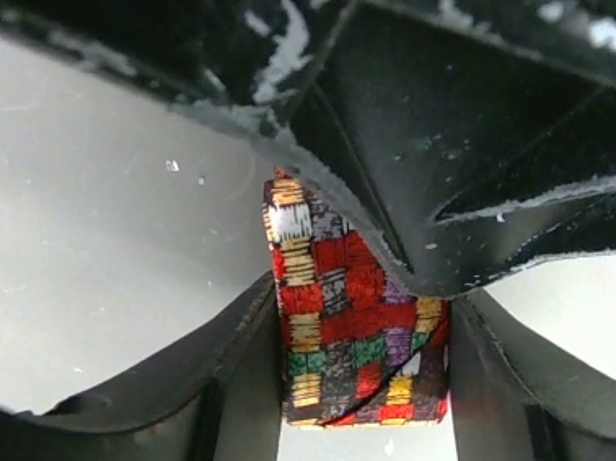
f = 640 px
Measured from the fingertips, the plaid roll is 26 millimetres away.
